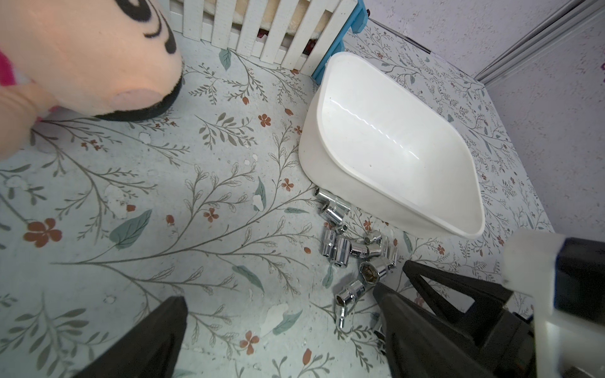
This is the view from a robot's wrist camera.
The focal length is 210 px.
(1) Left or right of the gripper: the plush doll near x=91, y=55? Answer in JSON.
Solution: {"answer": "left"}
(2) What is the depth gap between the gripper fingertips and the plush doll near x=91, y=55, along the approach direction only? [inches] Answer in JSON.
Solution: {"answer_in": 2.8}
